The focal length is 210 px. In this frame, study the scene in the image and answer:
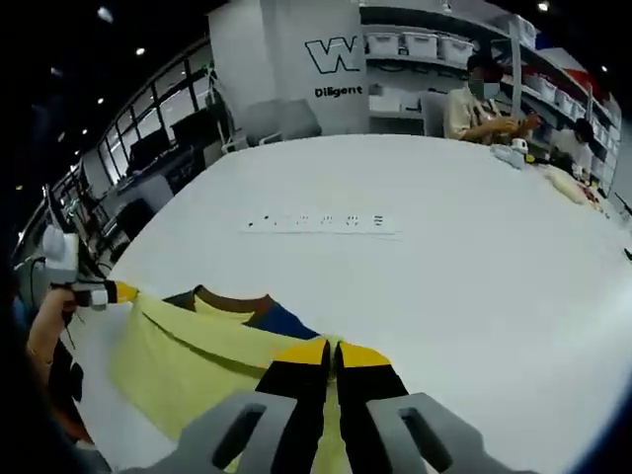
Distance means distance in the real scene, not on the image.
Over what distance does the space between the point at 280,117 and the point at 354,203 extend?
171.4 cm

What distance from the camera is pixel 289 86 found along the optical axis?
1.828 meters

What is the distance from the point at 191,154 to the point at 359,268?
2251mm

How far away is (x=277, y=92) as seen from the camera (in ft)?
5.745

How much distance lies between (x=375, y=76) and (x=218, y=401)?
257.0 cm

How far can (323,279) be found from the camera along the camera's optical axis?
0.256 m

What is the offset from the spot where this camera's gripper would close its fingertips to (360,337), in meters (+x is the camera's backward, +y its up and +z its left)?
(-0.068, -0.035, -0.022)

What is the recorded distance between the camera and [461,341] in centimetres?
16.8

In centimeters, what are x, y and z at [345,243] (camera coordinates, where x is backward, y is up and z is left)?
(-29.8, 0.6, -2.4)

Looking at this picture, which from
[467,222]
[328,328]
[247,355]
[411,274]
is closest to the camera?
[247,355]

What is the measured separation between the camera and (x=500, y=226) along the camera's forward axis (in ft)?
0.906

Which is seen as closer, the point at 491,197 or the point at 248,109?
the point at 491,197

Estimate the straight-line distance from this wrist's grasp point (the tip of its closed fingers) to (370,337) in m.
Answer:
0.081

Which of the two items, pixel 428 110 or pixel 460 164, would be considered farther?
pixel 428 110

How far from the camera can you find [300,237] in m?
0.321

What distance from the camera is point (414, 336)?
0.608ft

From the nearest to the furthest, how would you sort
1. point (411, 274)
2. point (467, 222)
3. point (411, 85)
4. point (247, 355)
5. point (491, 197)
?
point (247, 355) < point (411, 274) < point (467, 222) < point (491, 197) < point (411, 85)

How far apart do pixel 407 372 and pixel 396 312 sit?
0.224 ft

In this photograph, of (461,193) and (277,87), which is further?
(277,87)

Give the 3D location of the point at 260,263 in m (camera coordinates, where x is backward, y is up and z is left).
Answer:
(-0.292, -0.022, 0.099)

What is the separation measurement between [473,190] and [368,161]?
0.917 feet

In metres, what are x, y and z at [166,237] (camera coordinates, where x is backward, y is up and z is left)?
(-0.401, 0.026, 0.399)

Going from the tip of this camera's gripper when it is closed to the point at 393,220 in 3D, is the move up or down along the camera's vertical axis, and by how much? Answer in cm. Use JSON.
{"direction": "up", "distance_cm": 9.9}

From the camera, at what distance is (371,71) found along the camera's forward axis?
5.262 feet

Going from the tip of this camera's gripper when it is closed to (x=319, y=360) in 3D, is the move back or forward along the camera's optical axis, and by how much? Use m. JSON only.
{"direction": "back", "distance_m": 0.045}

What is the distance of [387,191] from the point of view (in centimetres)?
39.0

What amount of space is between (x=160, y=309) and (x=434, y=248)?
405 millimetres
